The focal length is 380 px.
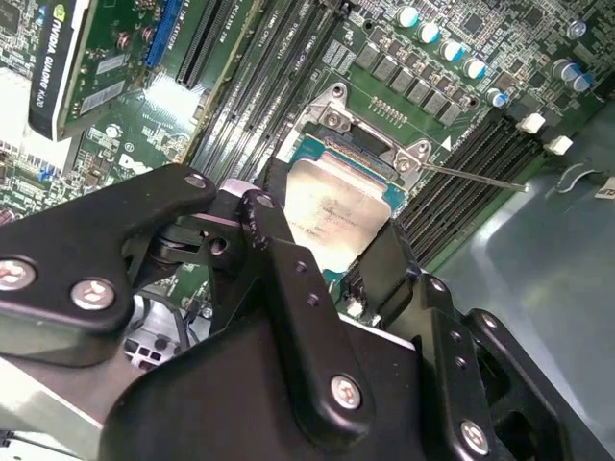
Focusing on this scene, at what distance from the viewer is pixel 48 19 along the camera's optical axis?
119mm

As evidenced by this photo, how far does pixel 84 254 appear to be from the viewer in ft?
0.21

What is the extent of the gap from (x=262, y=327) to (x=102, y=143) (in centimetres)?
18.8

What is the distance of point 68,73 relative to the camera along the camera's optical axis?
0.13 m

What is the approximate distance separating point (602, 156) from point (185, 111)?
0.21 meters

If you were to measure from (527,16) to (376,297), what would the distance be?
15.0cm

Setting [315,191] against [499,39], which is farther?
[499,39]

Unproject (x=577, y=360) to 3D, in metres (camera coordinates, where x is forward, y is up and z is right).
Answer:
(0.147, -0.052, 0.106)

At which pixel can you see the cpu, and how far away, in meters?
(336, 206), 0.143 meters

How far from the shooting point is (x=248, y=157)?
0.21 metres

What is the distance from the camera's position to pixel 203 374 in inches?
2.39

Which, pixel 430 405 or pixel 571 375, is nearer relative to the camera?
pixel 430 405

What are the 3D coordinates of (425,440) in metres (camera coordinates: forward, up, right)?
(0.069, -0.039, 0.022)

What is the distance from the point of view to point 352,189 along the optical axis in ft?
0.46

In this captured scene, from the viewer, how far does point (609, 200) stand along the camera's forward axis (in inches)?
6.75

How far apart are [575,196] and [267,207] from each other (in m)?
0.17

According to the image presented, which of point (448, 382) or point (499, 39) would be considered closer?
point (448, 382)

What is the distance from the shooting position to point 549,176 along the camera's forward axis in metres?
0.21
